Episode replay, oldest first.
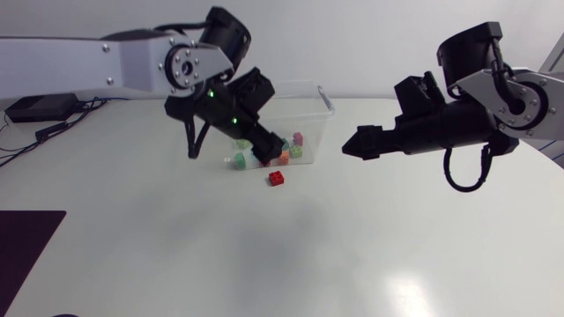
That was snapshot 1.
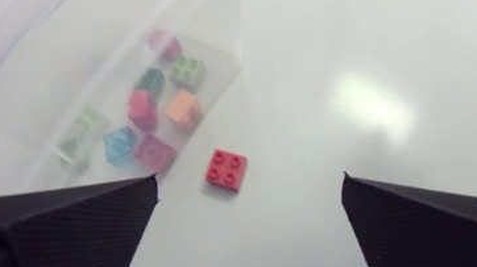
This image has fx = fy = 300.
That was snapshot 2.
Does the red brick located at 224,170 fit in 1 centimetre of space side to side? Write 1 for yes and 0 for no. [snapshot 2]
0
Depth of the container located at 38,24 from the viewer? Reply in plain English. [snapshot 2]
That's 22.7 centimetres.
